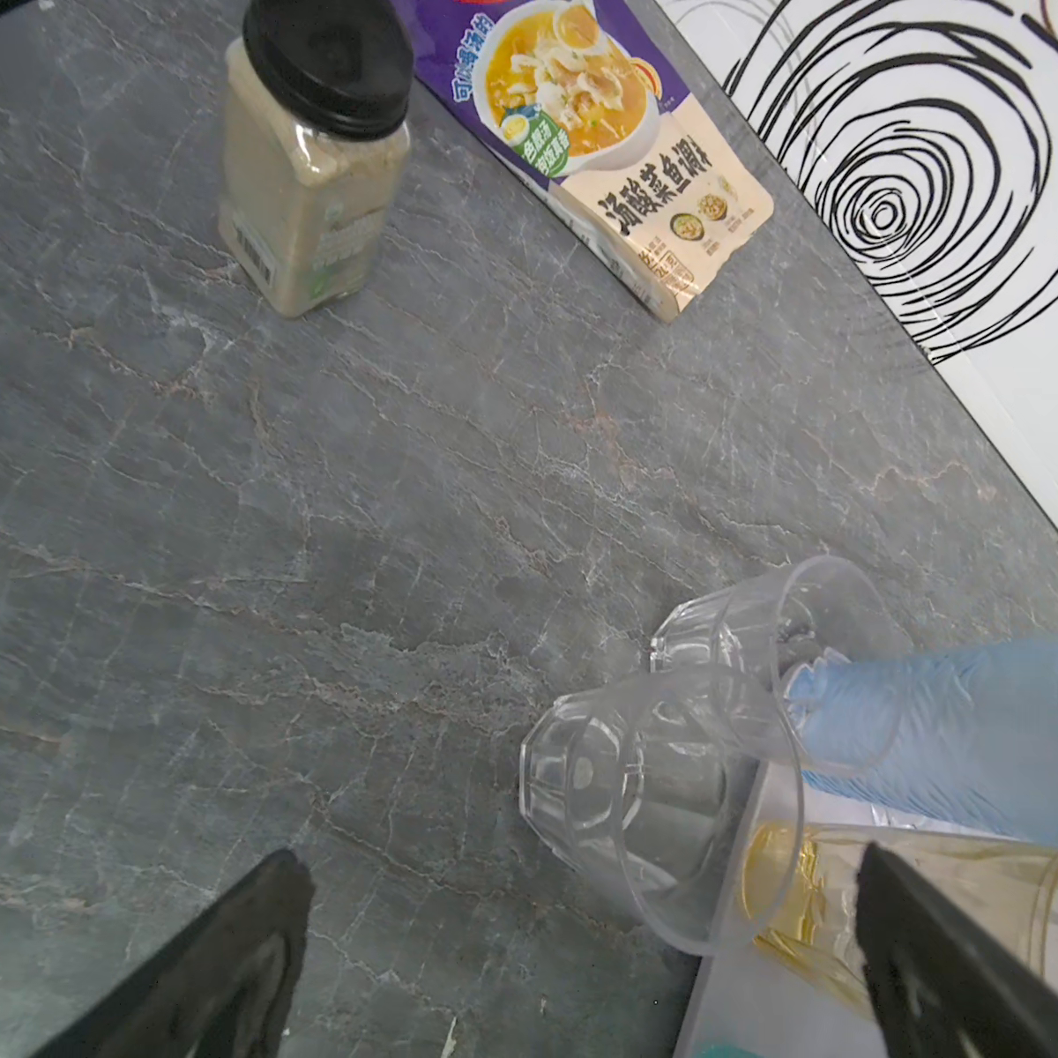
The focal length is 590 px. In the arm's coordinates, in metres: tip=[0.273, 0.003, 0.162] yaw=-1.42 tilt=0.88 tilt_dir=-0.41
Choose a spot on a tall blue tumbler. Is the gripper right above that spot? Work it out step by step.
Tall blue tumbler: pixel (998, 736)
Where the gripper would land: (363, 769)
Offset right in the picture ≈ 0.217 m
Offset up in the picture ≈ 0.009 m
Picture right, in the arm's axes = (cos(yaw), sin(yaw)) = (cos(-1.42), sin(-1.42)) = (0.150, -0.989)
Picture up, in the arm's axes = (-sin(yaw), cos(yaw)) = (0.989, 0.150)
Move = offset right × picture right + offset up × picture up = 0.217 × (0.150, -0.989) + 0.009 × (0.989, 0.150) = (0.041, -0.213) m
Goal = tip + move = (0.273, 0.003) + (0.041, -0.213) = (0.314, -0.210) m
Length of the move = √(0.041² + (-0.213)²) = 0.217 m
Lined up (within 0.02 m)? 0.217 ≥ 0.02, so no
